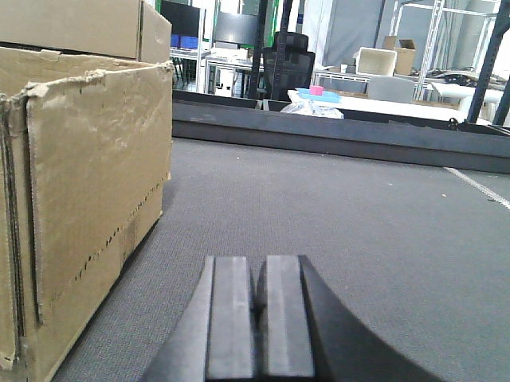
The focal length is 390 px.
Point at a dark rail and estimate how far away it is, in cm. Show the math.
Pixel: (335, 135)
Edges: (339, 154), (343, 119)
Apparent size = √((343 − 339)² + (154 − 119)²) = 35 px
Actual size ≈ 8.0 cm
Distance from the camera = focal length × actual size ÷ apparent size = 390 × 8.0 ÷ 35 = 89.1 cm
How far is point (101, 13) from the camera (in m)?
0.843
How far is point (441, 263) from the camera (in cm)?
47.9
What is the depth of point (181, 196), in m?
0.584
